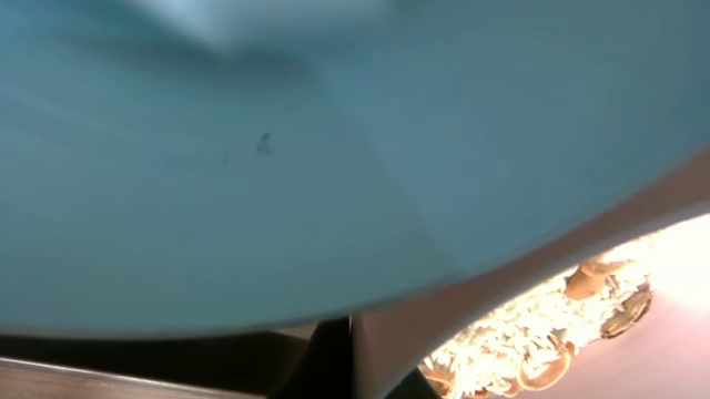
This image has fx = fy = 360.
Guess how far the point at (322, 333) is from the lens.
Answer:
Roughly 2.9 inches.
